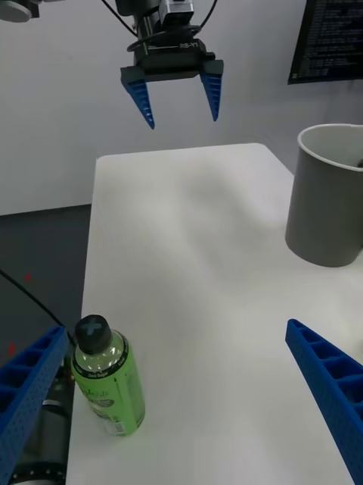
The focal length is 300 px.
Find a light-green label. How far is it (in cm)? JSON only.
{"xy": [110, 383], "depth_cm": 28.3}
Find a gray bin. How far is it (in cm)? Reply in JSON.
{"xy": [325, 197], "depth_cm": 51.2}
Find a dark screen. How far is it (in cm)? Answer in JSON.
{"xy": [333, 37], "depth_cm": 135.9}
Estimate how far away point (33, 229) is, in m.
1.87
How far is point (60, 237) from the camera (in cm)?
181.6
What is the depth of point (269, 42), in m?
1.63
